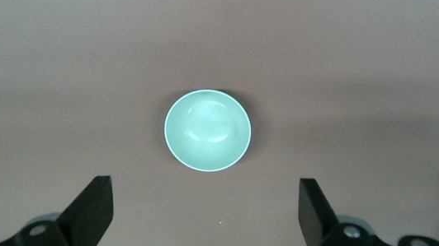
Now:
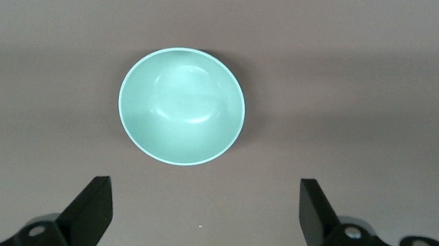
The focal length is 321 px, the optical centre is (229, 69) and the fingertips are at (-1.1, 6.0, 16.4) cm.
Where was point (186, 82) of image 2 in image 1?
[209, 113]
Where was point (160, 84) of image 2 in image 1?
[191, 114]
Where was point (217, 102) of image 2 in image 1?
[231, 126]
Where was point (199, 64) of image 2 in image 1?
[218, 100]
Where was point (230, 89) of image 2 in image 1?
[240, 116]
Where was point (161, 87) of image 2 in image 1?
[191, 116]
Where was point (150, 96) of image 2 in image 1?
[184, 123]
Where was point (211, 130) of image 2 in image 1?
[227, 146]
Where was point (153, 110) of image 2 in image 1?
[186, 133]
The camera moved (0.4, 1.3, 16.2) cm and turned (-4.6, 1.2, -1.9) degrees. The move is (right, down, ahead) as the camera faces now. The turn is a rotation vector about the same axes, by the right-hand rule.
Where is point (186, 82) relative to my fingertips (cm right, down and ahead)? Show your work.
Match in image 1: (209, 113)
Lens distortion: small
With the camera's turn undone = (209, 113) rotated by (4.6, -1.2, 1.9) degrees = (201, 86)
Shift in x = 201 − 186 = 15 px
Pixels from centre = 201 − 229 = -28 px
Depth = (focal length × move right − pixels from centre × move ahead) / shift = (321 × 0.4 − (-28) × 16.2) / 15 = (128.4 − (-453.6)) / 15 = 582 / 15 = 38.8 cm
Right of the camera = (x − centre x) × depth / focal length = (186 − 229) × 38.8 / 321 = -5.2 cm
Down from the camera = (y − centre y) × depth / focal length = (82 − 69) × 38.8 / 321 = 1.6 cm
Offset = (right, down, depth) − fingertips = (-5.2, 1.6, 38.8) − (-1.1, 6.0, 16.4) = (-4.1, -4.4, 22.4) cm
Would closing now pinch that exact spot? no
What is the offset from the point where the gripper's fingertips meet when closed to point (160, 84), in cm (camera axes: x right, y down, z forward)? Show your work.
Match in image 1: (191, 114)
Lens distortion: small
With the camera's turn undone = (191, 114) rotated by (4.6, -1.2, 1.9) degrees = (183, 87)
Shift in x = 183 − 160 = 23 px
Pixels from centre = 183 − 229 = -46 px
Depth = (focal length × move right − pixels from centre × move ahead) / shift = (321 × 0.4 − (-46) × 16.2) / 23 = (128.4 − (-745.2)) / 23 = 873.6 / 23 = 38.0 cm
Right of the camera = (x − centre x) × depth / focal length = (160 − 229) × 38.0 / 321 = -8.2 cm
Down from the camera = (y − centre y) × depth / focal length = (84 − 69) × 38.0 / 321 = 1.8 cm
Offset = (right, down, depth) − fingertips = (-8.2, 1.8, 38.0) − (-1.1, 6.0, 16.4) = (-7.1, -4.2, 21.6) cm
Would closing now pinch that exact spot? no
